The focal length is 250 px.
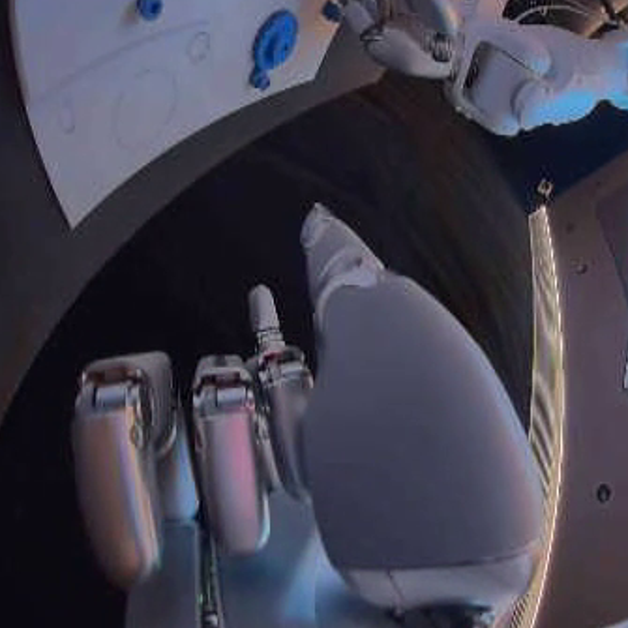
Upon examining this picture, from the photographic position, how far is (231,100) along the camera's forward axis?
263 mm

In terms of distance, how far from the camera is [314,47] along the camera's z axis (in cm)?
30.4

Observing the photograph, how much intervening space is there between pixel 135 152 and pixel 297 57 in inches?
9.57

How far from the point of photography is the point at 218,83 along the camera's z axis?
22.3 cm

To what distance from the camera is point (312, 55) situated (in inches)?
12.45

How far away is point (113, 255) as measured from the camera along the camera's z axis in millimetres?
261

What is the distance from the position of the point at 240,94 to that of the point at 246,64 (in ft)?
0.12

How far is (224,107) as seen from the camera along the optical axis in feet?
0.86

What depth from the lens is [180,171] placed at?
29.8 cm

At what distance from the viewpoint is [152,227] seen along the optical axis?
29.4cm

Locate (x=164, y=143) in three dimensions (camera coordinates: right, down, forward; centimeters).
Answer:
(-15.9, -14.3, 22.0)

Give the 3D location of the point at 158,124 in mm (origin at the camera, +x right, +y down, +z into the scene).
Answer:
(-151, -146, 195)

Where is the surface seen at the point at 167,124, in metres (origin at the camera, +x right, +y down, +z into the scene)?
(-0.148, -0.151, 0.206)

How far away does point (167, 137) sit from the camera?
219 millimetres
